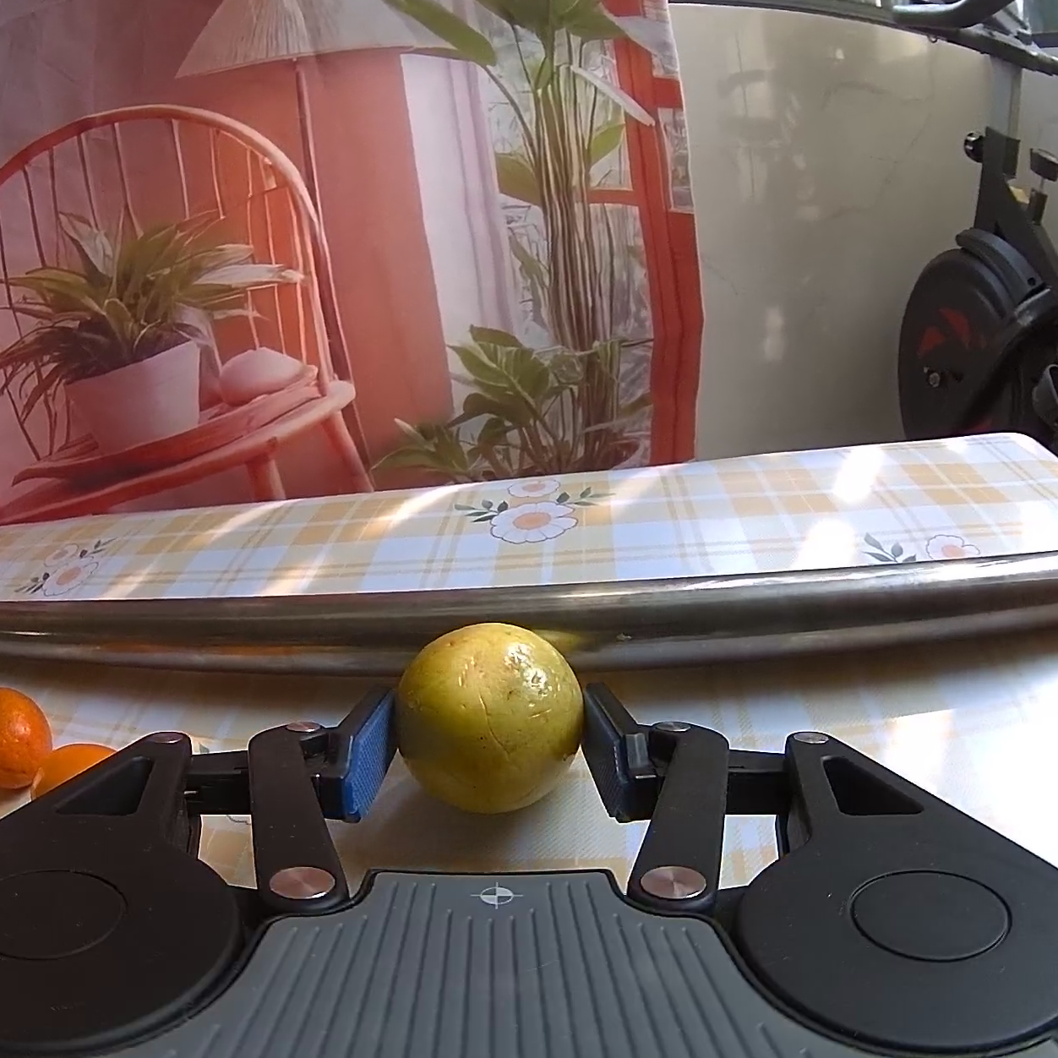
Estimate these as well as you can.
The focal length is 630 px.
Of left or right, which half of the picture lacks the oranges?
Right.
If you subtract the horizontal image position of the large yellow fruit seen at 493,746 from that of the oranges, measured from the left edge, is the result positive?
No.
